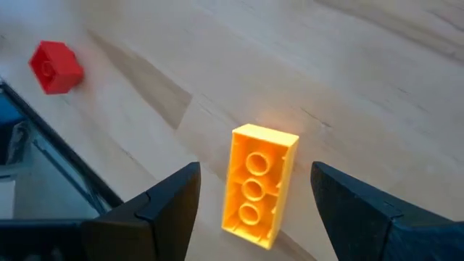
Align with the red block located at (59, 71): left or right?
left
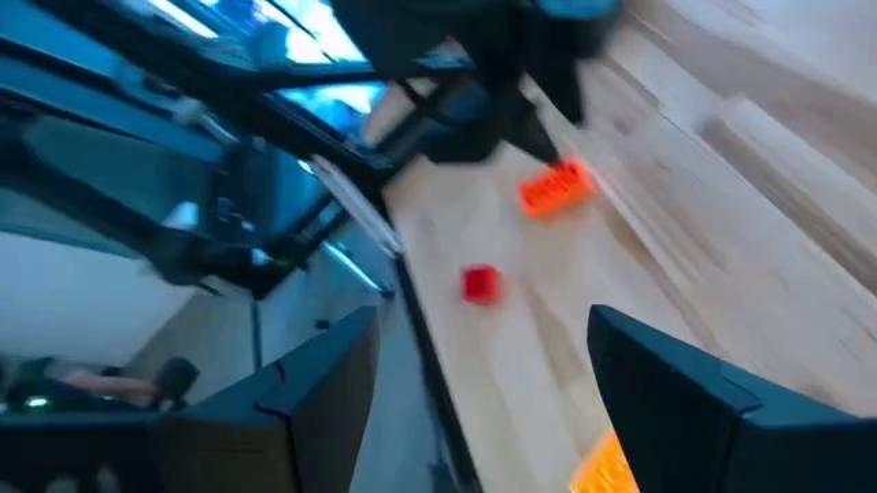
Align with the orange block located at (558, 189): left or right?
right
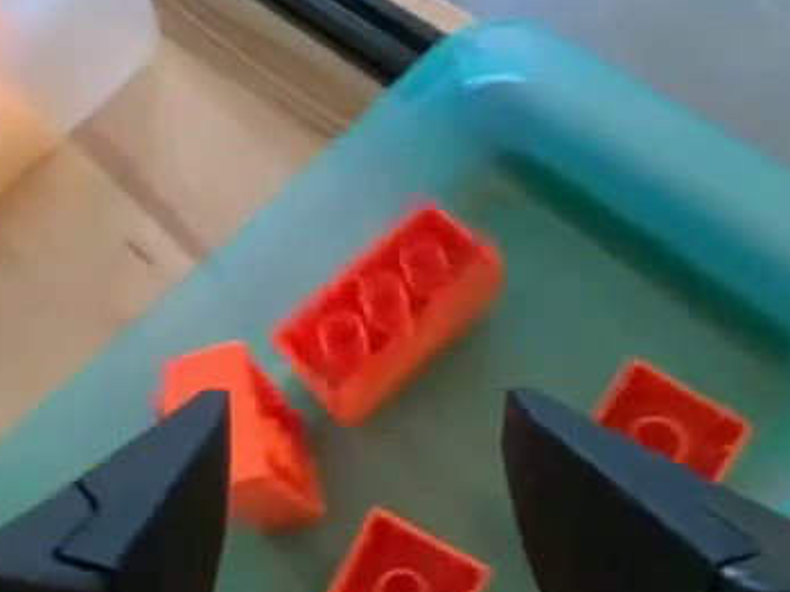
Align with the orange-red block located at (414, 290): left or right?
right
